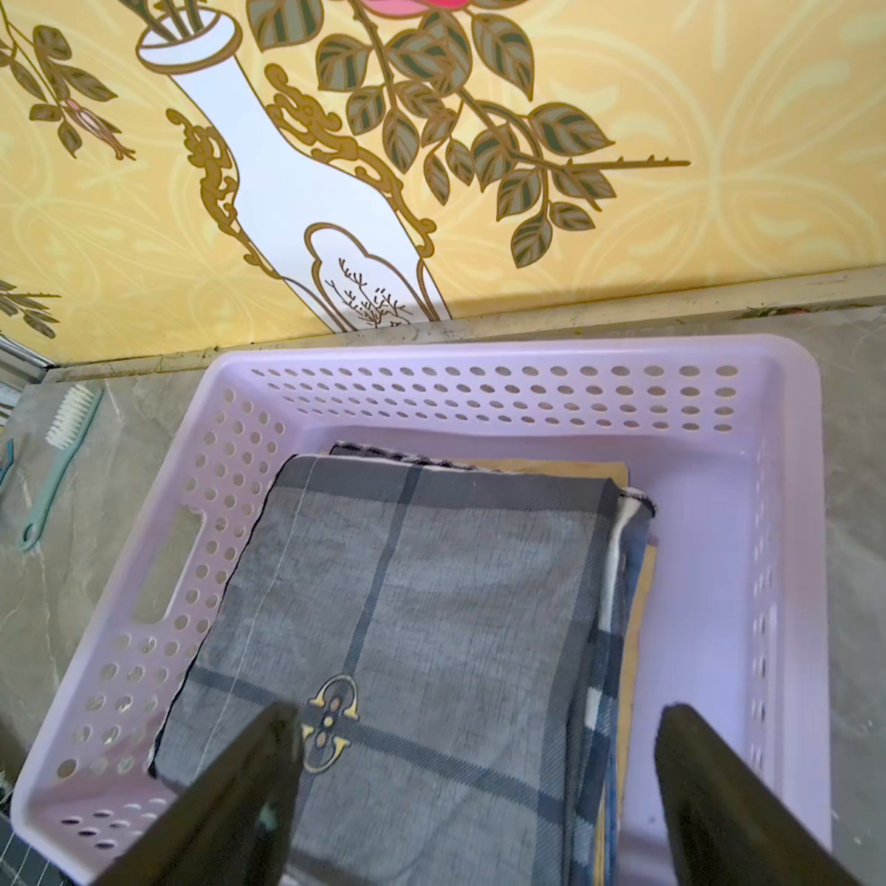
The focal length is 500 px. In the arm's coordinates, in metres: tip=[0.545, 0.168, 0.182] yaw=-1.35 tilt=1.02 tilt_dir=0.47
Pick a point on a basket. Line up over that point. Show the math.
Basket: at (702, 410)
Where the gripper would land: (579, 738)
Offset right in the image ~ 0.070 m
Offset up in the image ~ 0.129 m
Image right, in the arm's axes = (cos(yaw), sin(yaw)) = (cos(-1.35), sin(-1.35)) = (0.219, -0.976)
Image up, in the arm's axes = (-sin(yaw), cos(yaw)) = (0.976, 0.219)
Move = offset right * image right + offset up * image up = 0.070 * (0.219, -0.976) + 0.129 * (0.976, 0.219) = (0.141, -0.040) m
New position = tip + move = (0.545, 0.168) + (0.141, -0.040) = (0.686, 0.128) m
Distance to move = sqrt(0.141**2 + (-0.040)**2) = 0.147 m
Lined up to begin with (within 0.02 m)? 0.147 >= 0.02, so no
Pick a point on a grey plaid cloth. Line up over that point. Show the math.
Grey plaid cloth: at (427, 598)
Where the gripper would land: (579, 738)
Offset right in the image ~ -0.069 m
Offset up in the image ~ 0.057 m
Image right, in the arm's axes = (cos(yaw), sin(yaw)) = (cos(-1.35), sin(-1.35)) = (0.219, -0.976)
Image up, in the arm's axes = (-sin(yaw), cos(yaw)) = (0.976, 0.219)
Move = offset right * image right + offset up * image up = -0.069 * (0.219, -0.976) + 0.057 * (0.976, 0.219) = (0.041, 0.080) m
New position = tip + move = (0.545, 0.168) + (0.041, 0.080) = (0.586, 0.248) m
Distance to move = sqrt(0.041**2 + 0.080**2) = 0.090 m
Lined up to begin with (within 0.02 m)? 0.090 >= 0.02, so no
